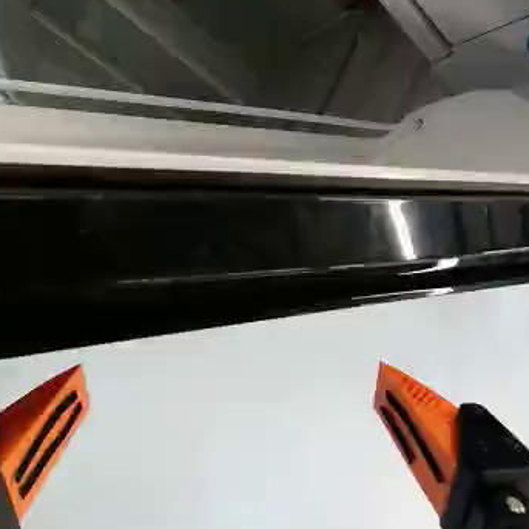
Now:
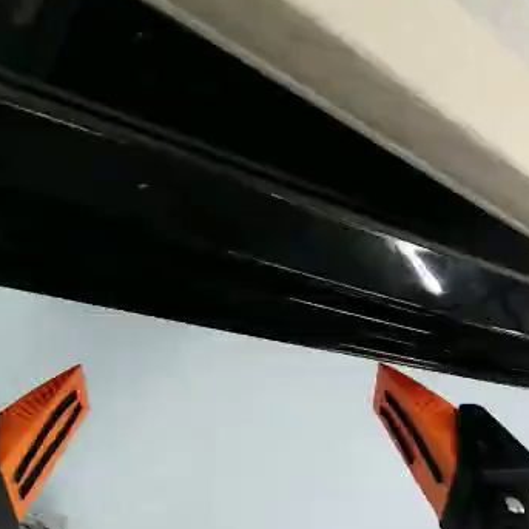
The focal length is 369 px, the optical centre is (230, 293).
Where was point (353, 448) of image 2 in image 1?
[295, 402]
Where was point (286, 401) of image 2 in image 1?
[236, 347]
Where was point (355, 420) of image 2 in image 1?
[300, 376]
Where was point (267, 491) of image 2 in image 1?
[205, 433]
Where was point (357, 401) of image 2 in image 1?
[304, 358]
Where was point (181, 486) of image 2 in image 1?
[118, 417]
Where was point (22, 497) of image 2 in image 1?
on the gripper
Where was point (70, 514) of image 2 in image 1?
out of view
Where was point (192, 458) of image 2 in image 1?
[133, 390]
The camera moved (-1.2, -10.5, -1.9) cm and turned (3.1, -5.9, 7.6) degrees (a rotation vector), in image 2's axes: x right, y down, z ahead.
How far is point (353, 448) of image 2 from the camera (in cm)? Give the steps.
In image 1: (295, 402)
Lens distortion: small
Without the rotation = (295, 402) rotated by (-3.1, 5.9, -7.6) degrees = (352, 415)
Disparity in y = 415 − 448 = -33 px
Pixels from centre = 415 − 293 = 122 px
Depth = (focal length × move down − pixels from centre × move ahead) / disparity = (369 × (-10.5) − 122 × (-1.9)) / (-33) = (-3874.5 − (-231.8)) / (-33) = -3642.7 / (-33) = 110.4 cm
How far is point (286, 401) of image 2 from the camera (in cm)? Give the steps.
In image 1: (236, 347)
Lens distortion: small
Without the rotation = (236, 347) rotated by (-3.1, 5.9, -7.6) degrees = (283, 364)
Disparity in y = 364 − 401 = -37 px
Pixels from centre = 364 − 293 = 71 px
Depth = (focal length × move down − pixels from centre × move ahead) / disparity = (369 × (-10.5) − 71 × (-1.9)) / (-37) = (-3874.5 − (-134.9)) / (-37) = -3739.6 / (-37) = 101.1 cm
